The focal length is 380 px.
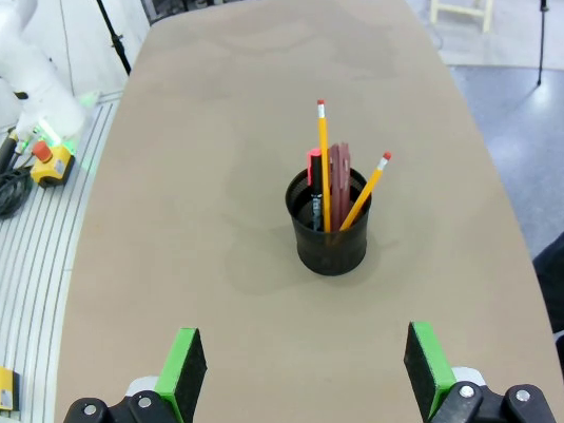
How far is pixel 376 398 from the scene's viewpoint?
34.4cm

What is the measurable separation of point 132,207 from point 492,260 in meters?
0.48

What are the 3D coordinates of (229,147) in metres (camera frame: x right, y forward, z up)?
(-0.078, 0.557, 0.095)

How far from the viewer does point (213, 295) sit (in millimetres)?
432

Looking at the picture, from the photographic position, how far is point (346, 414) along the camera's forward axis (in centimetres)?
34.0

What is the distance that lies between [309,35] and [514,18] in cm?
257.5

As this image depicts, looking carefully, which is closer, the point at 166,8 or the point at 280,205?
the point at 280,205

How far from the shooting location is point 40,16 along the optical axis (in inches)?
46.34

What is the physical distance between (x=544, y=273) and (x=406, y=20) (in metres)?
0.58

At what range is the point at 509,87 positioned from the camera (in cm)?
186.9

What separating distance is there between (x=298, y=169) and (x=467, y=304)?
10.90 inches

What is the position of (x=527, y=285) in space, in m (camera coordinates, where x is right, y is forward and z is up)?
(0.286, 0.378, -0.084)

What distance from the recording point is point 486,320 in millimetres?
367

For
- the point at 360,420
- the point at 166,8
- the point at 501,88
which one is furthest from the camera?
the point at 166,8

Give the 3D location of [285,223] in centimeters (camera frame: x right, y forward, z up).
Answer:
(0.4, 47.3, -1.4)

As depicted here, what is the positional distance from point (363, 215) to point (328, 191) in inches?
1.72

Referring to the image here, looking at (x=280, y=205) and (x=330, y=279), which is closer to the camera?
(x=330, y=279)

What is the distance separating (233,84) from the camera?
639 mm

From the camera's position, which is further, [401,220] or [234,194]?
[234,194]

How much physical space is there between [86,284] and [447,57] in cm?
228.2

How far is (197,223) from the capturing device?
1.613ft

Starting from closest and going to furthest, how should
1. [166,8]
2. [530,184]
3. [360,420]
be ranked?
[360,420] → [530,184] → [166,8]

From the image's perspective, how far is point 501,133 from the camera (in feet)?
5.55
